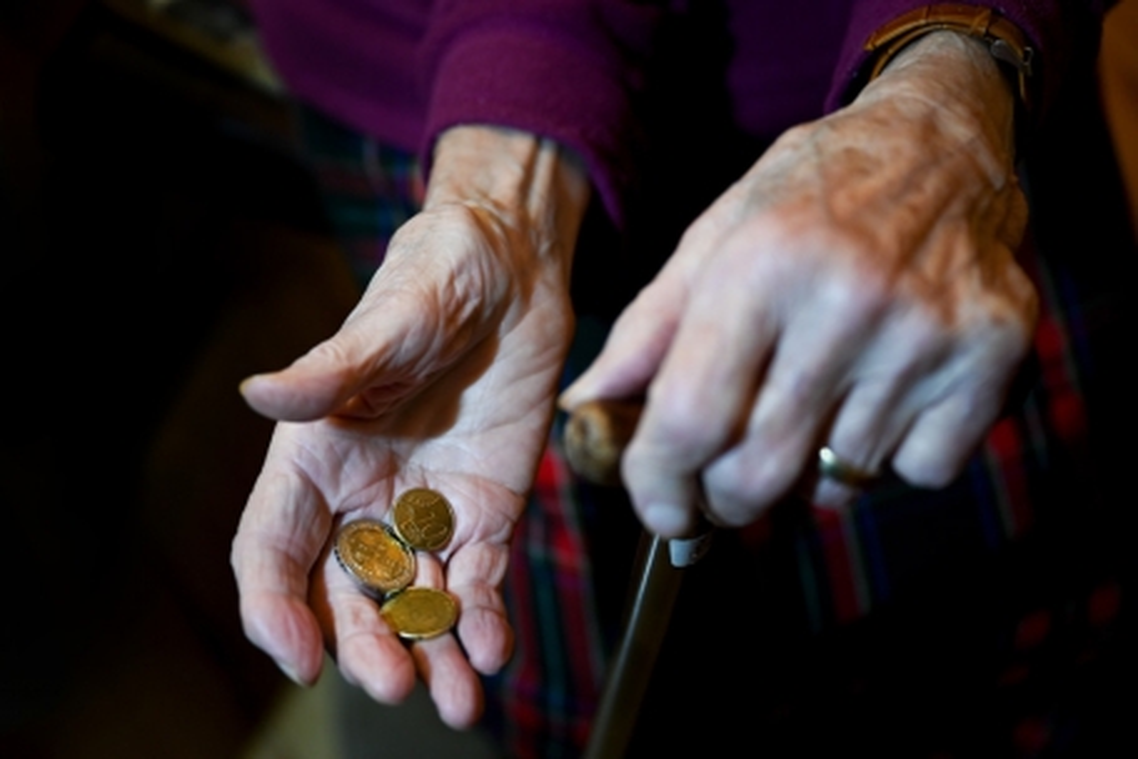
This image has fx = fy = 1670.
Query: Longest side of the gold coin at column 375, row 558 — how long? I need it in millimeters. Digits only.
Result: 25
